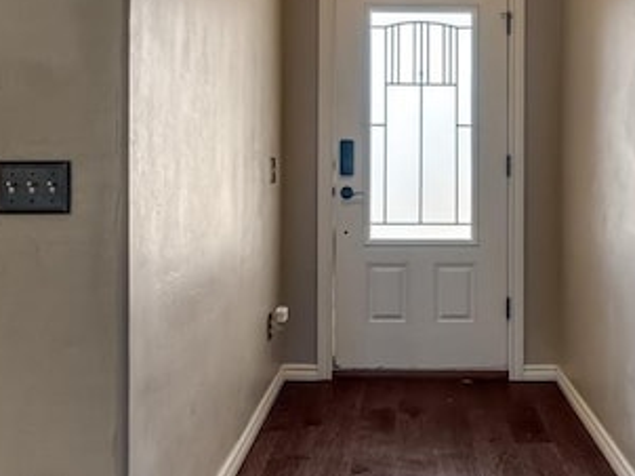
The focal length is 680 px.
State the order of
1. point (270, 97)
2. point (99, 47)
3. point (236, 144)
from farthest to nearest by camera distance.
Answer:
1. point (270, 97)
2. point (236, 144)
3. point (99, 47)

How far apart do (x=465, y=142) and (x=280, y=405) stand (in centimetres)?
157

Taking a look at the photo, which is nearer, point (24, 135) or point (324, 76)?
point (24, 135)

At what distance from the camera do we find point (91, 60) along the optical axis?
158 cm

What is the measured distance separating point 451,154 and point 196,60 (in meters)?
1.73

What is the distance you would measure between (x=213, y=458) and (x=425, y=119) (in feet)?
6.29

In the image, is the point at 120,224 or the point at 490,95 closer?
the point at 120,224

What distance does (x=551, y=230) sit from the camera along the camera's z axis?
341cm

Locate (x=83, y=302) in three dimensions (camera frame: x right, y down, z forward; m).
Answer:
(-0.52, 0.13, 1.64)

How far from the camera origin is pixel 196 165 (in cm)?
214

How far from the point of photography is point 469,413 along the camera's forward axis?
3109 mm

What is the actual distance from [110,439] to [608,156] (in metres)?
1.99

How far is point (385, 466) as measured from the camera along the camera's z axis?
2660 millimetres

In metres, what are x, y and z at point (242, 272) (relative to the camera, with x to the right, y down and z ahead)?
(-0.28, 0.12, 2.77)

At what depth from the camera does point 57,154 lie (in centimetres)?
161

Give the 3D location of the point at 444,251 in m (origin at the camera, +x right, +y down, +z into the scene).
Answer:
(0.68, 0.06, 3.53)

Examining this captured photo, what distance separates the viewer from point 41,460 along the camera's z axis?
1699 millimetres

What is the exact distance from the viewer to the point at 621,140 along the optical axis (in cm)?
239

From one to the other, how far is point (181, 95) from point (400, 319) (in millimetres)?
2017

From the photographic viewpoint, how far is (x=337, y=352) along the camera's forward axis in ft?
12.0

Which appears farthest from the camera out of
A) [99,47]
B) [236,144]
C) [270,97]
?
[270,97]

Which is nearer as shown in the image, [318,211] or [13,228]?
[13,228]

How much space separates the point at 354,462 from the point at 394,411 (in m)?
0.51
